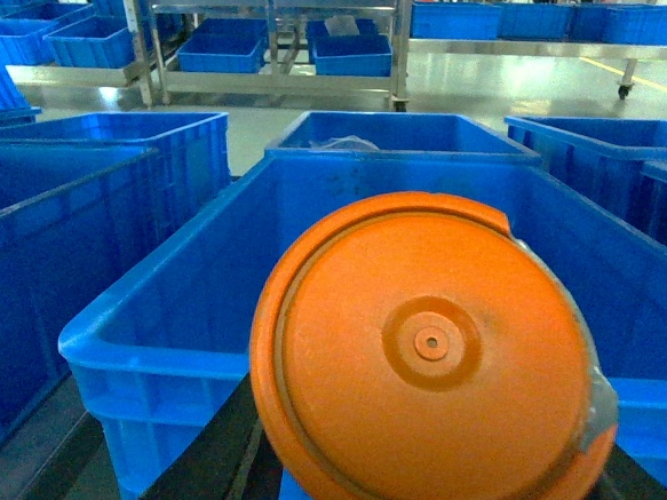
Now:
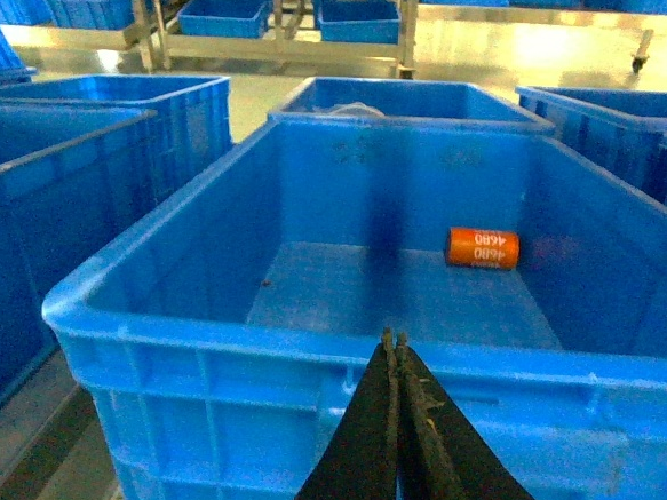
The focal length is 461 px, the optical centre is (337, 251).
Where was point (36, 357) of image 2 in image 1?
[40, 391]
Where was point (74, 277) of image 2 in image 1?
[87, 312]
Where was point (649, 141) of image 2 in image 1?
[631, 169]
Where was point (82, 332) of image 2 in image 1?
[95, 364]
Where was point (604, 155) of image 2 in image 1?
[589, 182]
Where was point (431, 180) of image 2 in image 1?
hidden
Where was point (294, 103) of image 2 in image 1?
[290, 138]
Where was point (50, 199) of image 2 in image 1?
[57, 236]
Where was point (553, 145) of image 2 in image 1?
[539, 175]
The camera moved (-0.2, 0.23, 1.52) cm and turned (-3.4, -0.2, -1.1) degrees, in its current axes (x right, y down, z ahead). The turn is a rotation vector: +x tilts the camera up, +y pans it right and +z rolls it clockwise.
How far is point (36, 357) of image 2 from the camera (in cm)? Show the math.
Same point in image 1: (40, 391)
Lens distortion: small
Without the rotation = (40, 391) rotated by (3.4, 0.2, 1.1) degrees = (45, 356)
Shift in x = 45 - 36 = 9 px, too small to triangulate
Depth by eye ≈ 37.2 cm
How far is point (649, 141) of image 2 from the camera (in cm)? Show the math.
Same point in image 1: (631, 169)
Lens distortion: small
Without the rotation = (631, 169) rotated by (3.4, 0.2, 1.1) degrees = (639, 146)
Shift in x = 639 - 649 = -10 px
Pixels from centre = 639 - 337 = 302 px
Depth = (focal length * move right - pixels from centre * move ahead) / shift = (461 * (-0.2) - 302 * 1.52) / (-10) = (-92.2 - 459.04) / (-10) = -551.24 / (-10) = 55.1 cm
